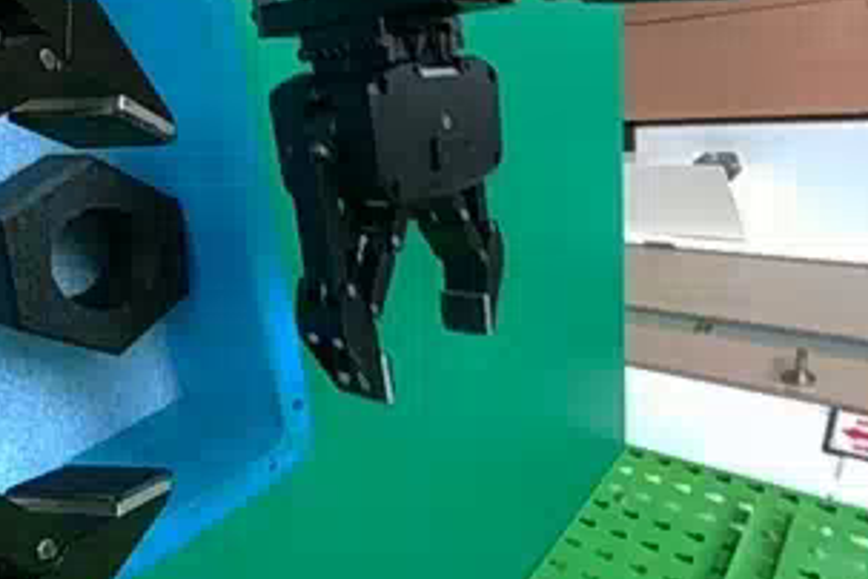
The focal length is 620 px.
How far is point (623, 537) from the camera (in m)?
0.923
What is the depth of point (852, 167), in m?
2.229
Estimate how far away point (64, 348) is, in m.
0.341
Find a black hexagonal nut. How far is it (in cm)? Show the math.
Location: (73, 190)
Endpoints: (50, 335), (97, 161)
Apparent size = sqrt((97 - 50)**2 + (335 - 161)**2) = 180 px
Actual size ~ 8.9 cm
Depth = focal length * actual size / apparent size = 620 * 8.9 / 180 = 30.7 cm
